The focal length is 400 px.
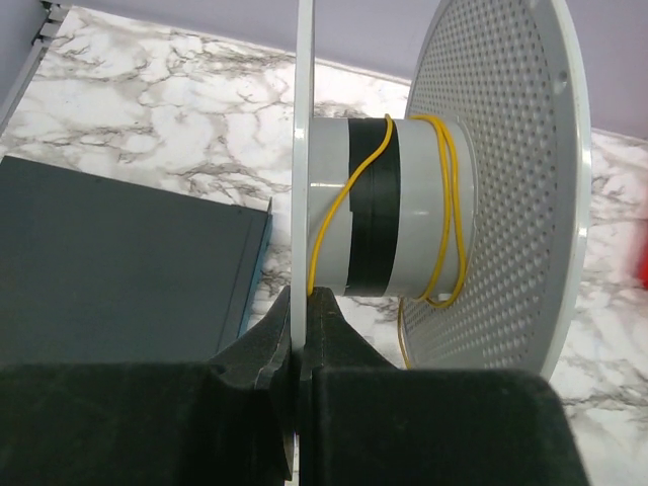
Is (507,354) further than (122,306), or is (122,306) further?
(122,306)

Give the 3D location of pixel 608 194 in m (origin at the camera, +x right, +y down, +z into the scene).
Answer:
(0.401, -0.075, 0.559)

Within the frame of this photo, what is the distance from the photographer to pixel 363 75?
0.57 metres

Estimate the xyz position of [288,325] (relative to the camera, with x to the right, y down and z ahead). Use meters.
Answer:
(-0.010, 0.020, 0.104)

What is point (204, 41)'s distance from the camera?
1.811ft

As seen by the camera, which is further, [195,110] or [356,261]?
[195,110]

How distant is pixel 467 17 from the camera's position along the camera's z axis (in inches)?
5.80

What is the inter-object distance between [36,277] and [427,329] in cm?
38.5

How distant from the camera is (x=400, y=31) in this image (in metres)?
0.51

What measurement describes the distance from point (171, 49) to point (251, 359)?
0.58 m

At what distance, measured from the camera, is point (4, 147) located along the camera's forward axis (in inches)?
18.33

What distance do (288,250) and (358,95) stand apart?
25.1 cm

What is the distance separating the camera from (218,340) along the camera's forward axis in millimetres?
388

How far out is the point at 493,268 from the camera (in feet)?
0.42

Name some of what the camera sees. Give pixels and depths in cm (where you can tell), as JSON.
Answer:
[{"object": "thin yellow-orange cable", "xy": [457, 213]}, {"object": "white spool", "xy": [496, 182], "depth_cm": 12.9}]

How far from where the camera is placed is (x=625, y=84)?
526 millimetres

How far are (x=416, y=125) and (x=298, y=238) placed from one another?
9.4cm

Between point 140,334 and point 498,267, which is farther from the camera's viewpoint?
point 140,334
